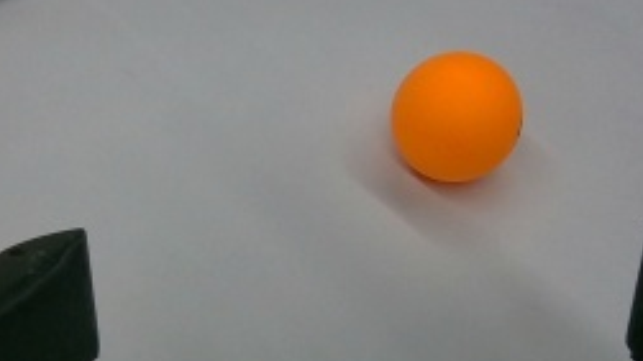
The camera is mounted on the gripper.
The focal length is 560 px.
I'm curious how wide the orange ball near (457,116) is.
~38 mm.
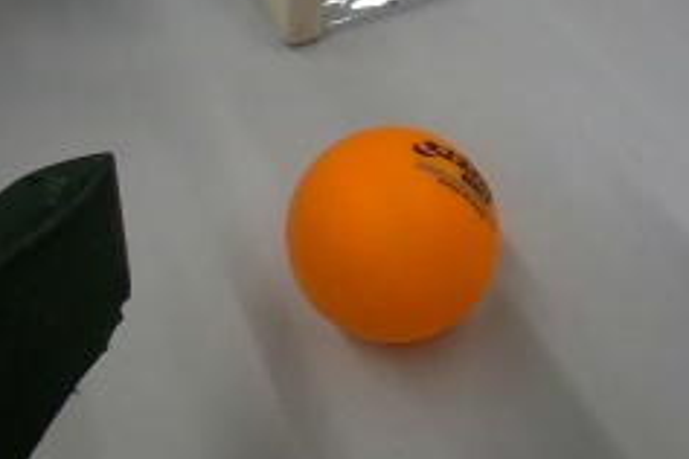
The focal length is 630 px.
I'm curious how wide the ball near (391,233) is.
~38 mm.
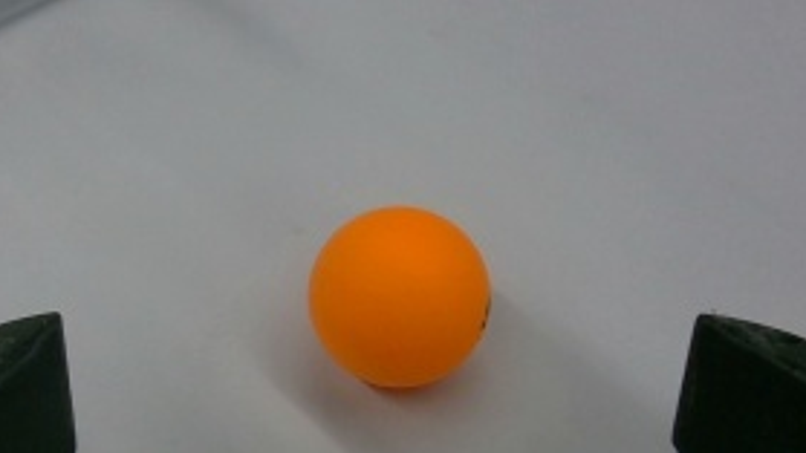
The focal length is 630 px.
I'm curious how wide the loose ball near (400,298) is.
~38 mm.
